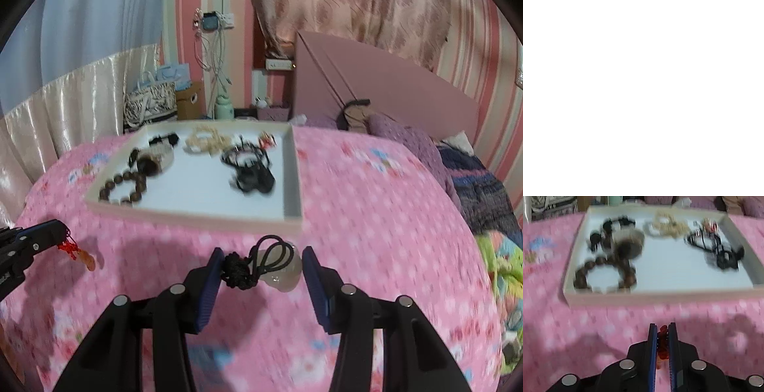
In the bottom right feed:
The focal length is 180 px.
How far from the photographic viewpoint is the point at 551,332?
221mm

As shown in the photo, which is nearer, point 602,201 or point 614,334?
point 614,334

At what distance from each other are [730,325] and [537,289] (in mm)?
296

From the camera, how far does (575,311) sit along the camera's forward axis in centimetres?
24.6

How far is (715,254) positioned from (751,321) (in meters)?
0.152

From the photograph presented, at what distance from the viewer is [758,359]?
209mm

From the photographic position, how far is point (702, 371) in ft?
0.226

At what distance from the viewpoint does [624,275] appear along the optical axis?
0.284 meters

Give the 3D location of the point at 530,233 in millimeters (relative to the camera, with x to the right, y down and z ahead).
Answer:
(-258, -130, 345)

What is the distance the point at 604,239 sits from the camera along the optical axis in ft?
1.070

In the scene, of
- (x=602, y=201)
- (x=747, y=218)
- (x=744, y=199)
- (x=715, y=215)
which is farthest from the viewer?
(x=602, y=201)

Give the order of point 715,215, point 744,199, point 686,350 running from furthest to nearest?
point 744,199
point 715,215
point 686,350

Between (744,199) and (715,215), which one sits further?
(744,199)

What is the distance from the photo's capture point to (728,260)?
11.82 inches

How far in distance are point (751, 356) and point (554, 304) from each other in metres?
0.287

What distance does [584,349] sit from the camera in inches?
8.43

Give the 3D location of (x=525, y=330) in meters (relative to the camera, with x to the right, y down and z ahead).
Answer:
(-0.164, 0.051, 0.215)

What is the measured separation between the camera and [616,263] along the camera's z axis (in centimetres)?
29.1

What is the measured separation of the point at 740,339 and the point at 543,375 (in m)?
0.262

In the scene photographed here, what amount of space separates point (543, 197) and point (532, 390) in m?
0.752

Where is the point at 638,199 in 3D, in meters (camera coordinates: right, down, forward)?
(-0.042, -0.626, 1.118)

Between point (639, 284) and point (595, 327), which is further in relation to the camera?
point (639, 284)

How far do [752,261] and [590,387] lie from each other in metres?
0.351
